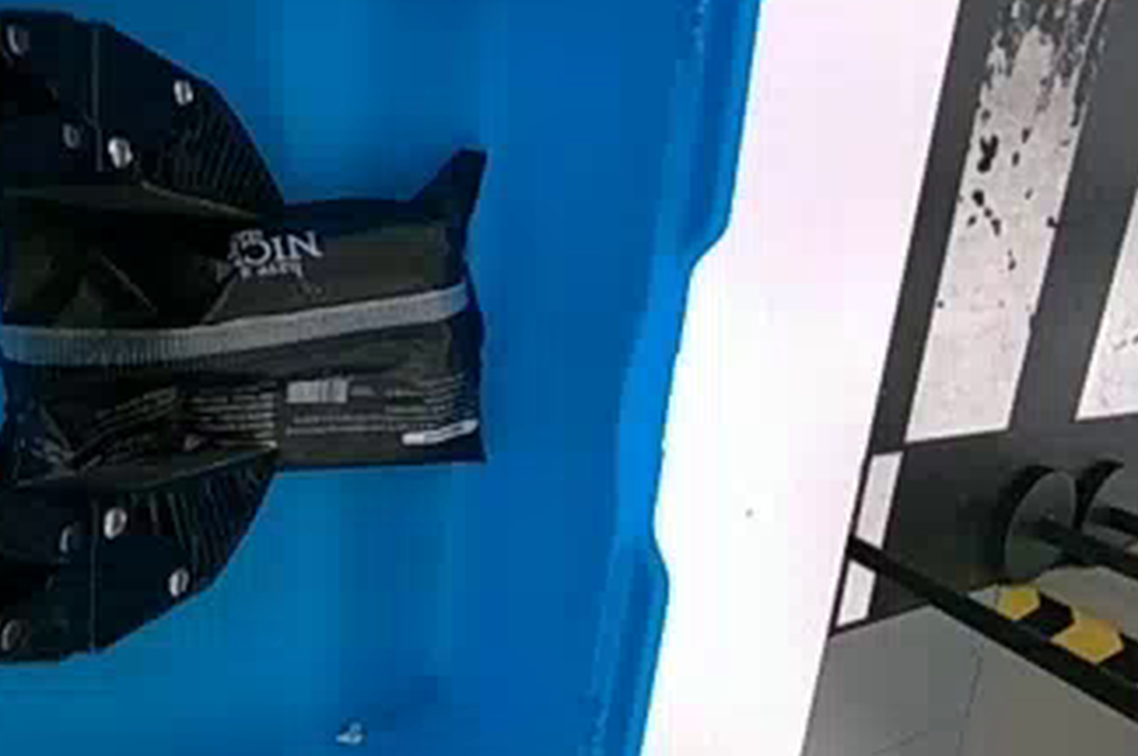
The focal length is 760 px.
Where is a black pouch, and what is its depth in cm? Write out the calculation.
Location: (208, 334)
Endpoints: (2, 327), (477, 306)
Apparent size = sqrt((477 - 2)^2 + (327 - 306)^2) = 475 px
Actual size: about 10.9 cm
Distance = focal length * actual size / apparent size = 760 * 10.9 / 475 = 17.4 cm
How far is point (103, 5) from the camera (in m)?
0.174
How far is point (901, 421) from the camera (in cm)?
165.4
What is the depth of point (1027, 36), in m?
1.544
